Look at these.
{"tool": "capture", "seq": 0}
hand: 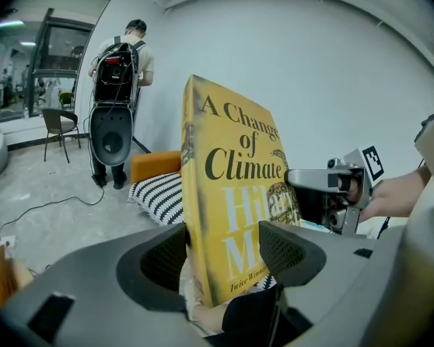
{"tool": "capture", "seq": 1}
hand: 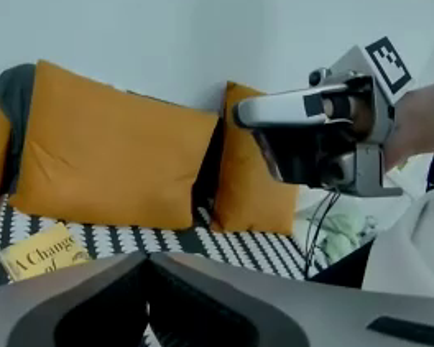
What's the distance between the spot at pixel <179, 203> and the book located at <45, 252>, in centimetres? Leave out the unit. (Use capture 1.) 37.2
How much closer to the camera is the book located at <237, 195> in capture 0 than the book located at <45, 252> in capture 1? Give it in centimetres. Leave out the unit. 32.6
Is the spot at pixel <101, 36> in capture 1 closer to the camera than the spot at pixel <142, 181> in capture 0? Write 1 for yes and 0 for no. 1
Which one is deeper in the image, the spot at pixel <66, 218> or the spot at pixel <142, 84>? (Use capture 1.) spot at pixel <142, 84>
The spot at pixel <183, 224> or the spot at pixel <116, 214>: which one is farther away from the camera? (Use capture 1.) spot at pixel <183, 224>
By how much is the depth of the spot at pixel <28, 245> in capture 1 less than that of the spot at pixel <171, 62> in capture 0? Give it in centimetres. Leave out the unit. 63.3
